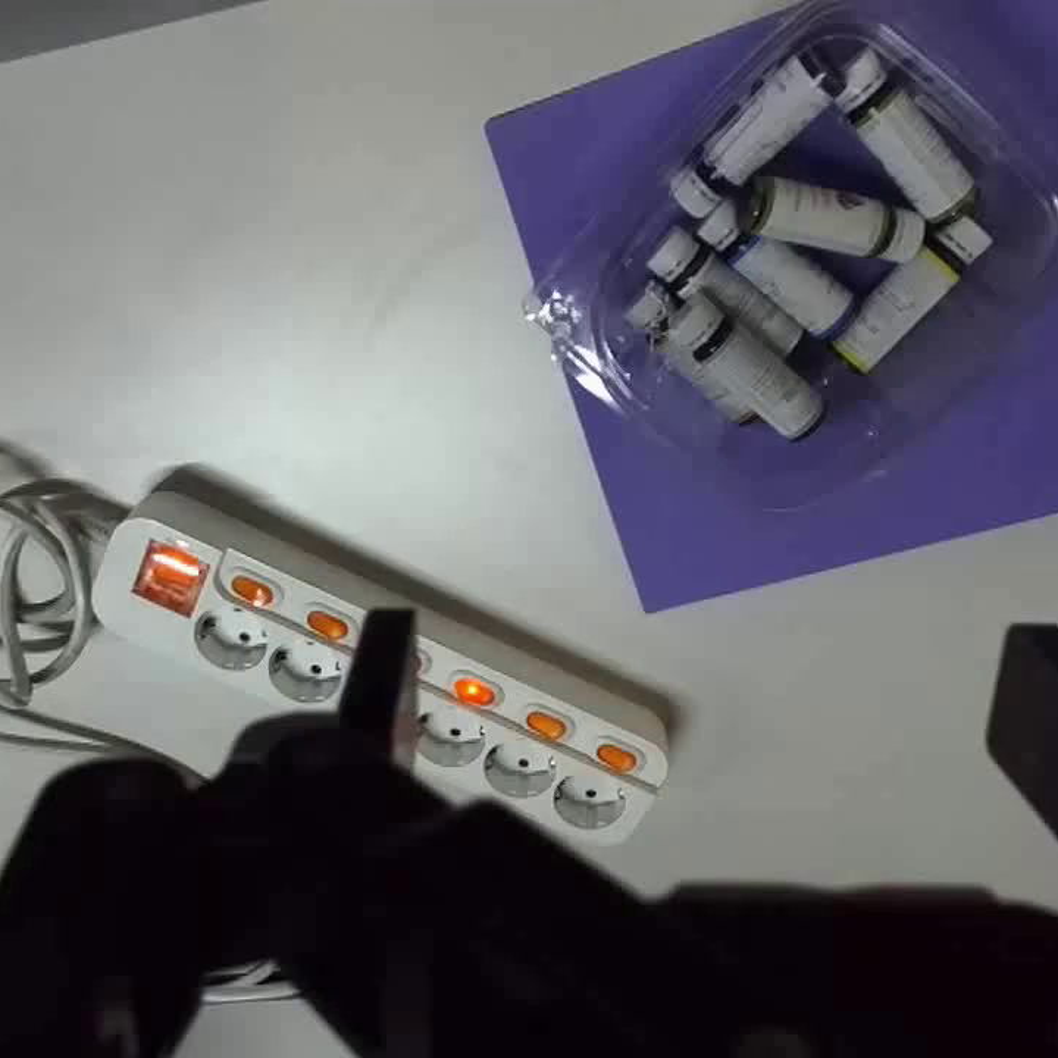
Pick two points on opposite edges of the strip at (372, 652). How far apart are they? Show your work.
Real span ≈ 31.5 cm
Endpoints: (117, 529), (662, 792)
Apparent span = √((662 − 117)² + (792 − 529)²) = 605 px
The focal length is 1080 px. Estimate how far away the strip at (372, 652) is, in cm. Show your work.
Depth = focal length × real span ÷ apparent span = 1080 × 31.5 ÷ 605 = 56.2 cm
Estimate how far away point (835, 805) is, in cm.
62.1
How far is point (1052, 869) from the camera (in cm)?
62.9
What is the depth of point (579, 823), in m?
0.60
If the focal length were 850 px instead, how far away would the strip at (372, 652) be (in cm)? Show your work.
Depth = focal length × real span ÷ apparent span = 850 × 31.5 ÷ 605 = 44.3 cm
